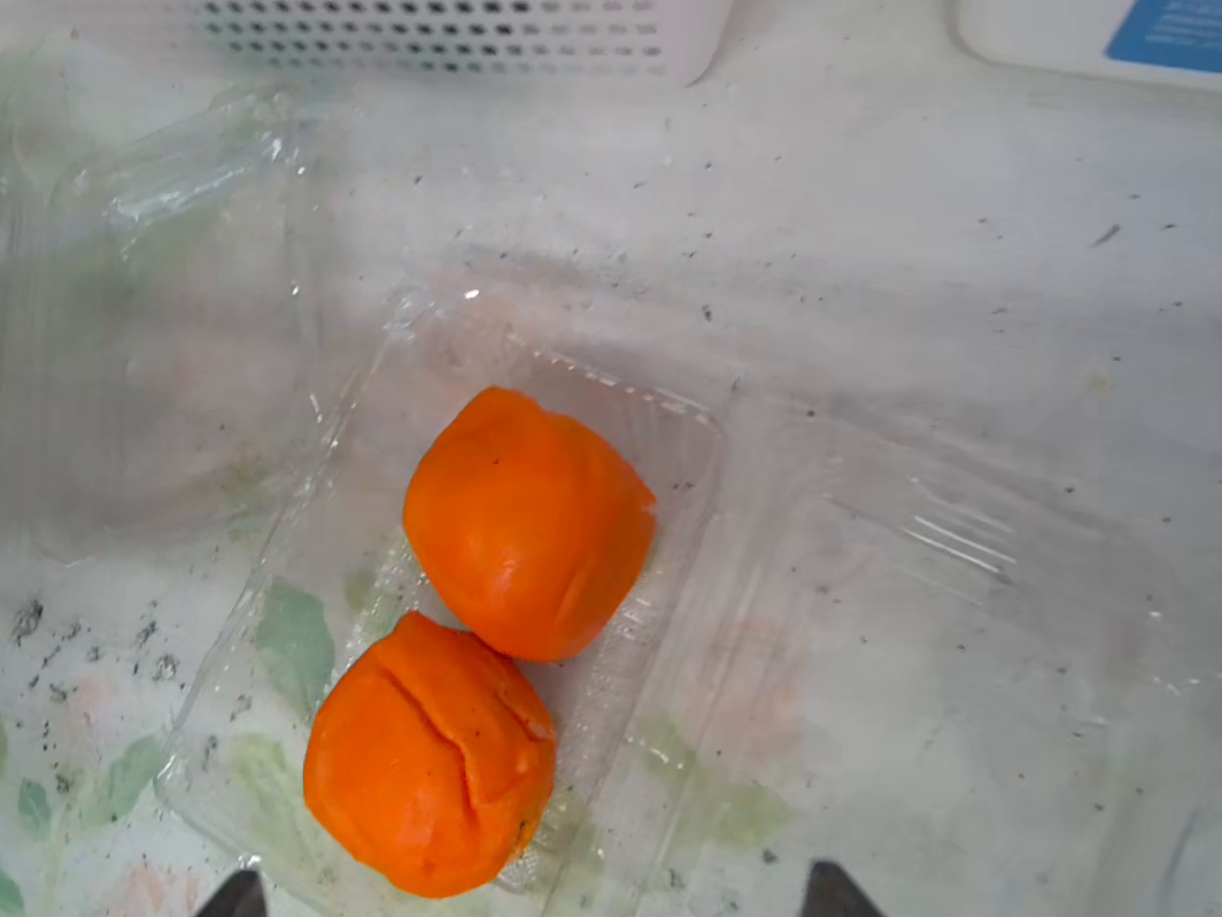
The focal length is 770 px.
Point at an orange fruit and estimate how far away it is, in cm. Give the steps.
Pixel: (428, 761)
Opposite edges: (336, 684), (531, 836)
Span in the image = √((531 − 336)² + (836 − 684)²) = 247 px
Physical span ≈ 6.9 cm
Depth = focal length × physical span / span in the image = 770 × 6.9 / 247 = 21.5 cm
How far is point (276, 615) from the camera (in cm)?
29.5
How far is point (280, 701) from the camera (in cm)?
28.7
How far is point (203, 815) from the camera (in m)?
0.282
